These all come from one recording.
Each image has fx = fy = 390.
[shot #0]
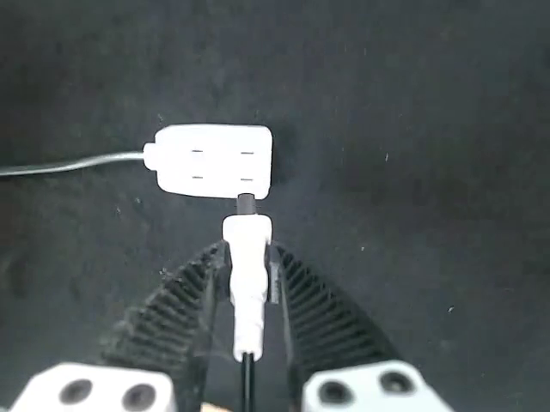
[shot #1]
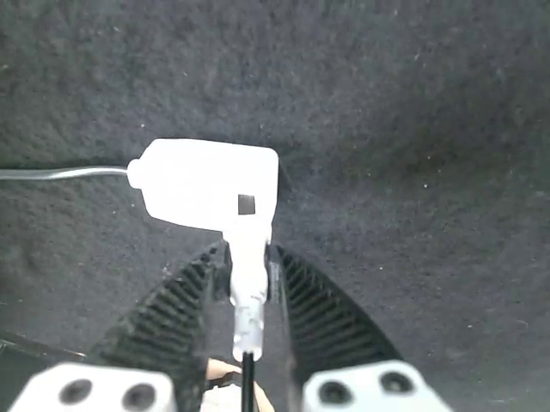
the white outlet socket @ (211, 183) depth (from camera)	139mm
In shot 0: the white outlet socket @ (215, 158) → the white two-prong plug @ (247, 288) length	69mm
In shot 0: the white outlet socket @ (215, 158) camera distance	170mm
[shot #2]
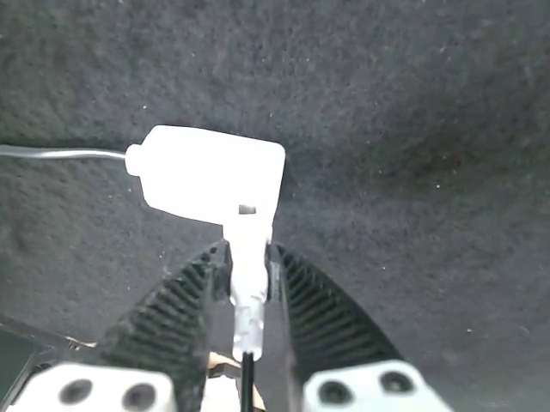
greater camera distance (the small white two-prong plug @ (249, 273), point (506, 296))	Point (506, 296)
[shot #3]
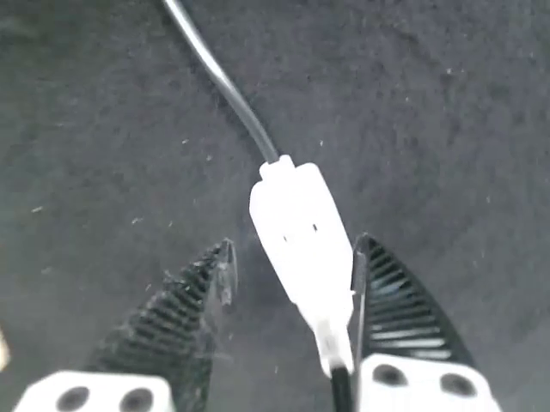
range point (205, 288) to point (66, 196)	80mm
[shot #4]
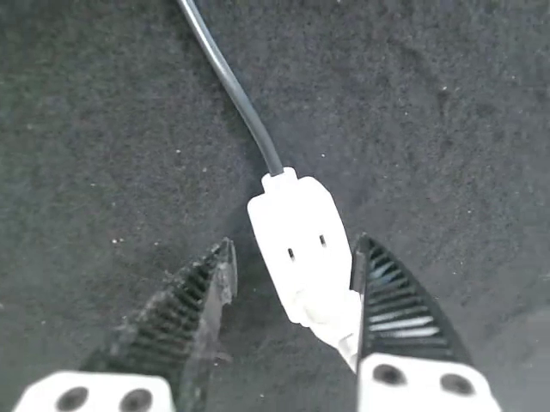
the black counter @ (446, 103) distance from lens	148mm
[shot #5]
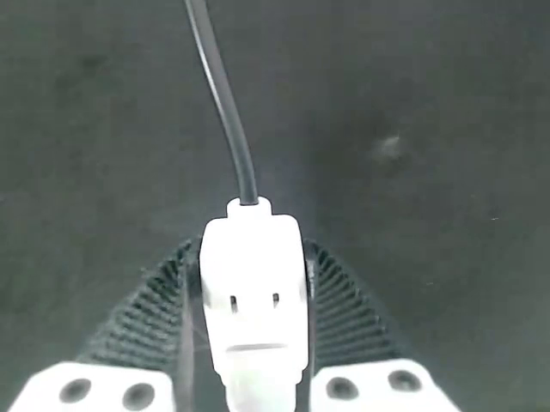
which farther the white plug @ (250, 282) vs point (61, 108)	Point (61, 108)
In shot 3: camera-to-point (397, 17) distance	132mm
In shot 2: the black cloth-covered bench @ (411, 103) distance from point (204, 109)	67mm
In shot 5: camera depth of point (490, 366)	222mm
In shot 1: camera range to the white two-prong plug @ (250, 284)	120mm
